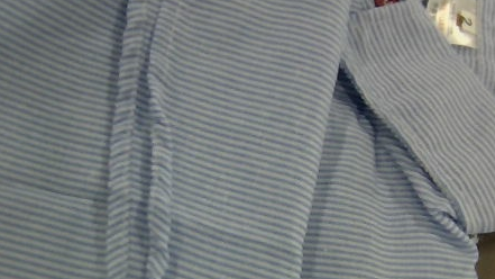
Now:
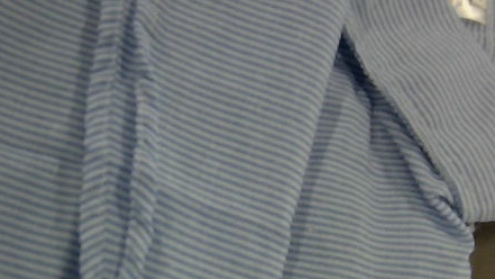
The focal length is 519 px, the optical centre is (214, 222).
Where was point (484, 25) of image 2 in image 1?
[475, 49]
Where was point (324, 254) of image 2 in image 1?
[339, 271]
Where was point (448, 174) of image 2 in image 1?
[449, 191]
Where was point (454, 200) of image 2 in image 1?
[456, 215]
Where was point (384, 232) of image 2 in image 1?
[393, 248]
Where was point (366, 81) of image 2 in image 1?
[367, 110]
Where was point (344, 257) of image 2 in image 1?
[357, 272]
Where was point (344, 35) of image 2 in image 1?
[343, 70]
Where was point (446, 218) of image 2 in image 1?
[450, 232]
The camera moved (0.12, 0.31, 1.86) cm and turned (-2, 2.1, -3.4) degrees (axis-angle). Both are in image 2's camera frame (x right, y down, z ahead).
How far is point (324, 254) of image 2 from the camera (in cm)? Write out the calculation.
Match in image 1: (339, 271)
Lens distortion: small
With the camera's turn undone = (339, 271) rotated by (2, -2.1, 3.4) degrees = (316, 259)
Shift in x = 316 − 324 = -8 px, too small to triangulate
Estimated depth ≈ 16.7 cm
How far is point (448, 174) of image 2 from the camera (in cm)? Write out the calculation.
Match in image 1: (449, 191)
Lens distortion: small
With the camera's turn undone = (449, 191) rotated by (2, -2.1, 3.4) degrees = (429, 187)
Shift in x = 429 − 448 = -19 px
Pixels from centre = 429 − 214 = 215 px
Depth = (focal length × move right − pixels from centre × move ahead) / shift = (519 × 0.12 − 215 × 1.86) / (-19) = (62.28 − 399.9) / (-19) = -337.62 / (-19) = 17.8 cm
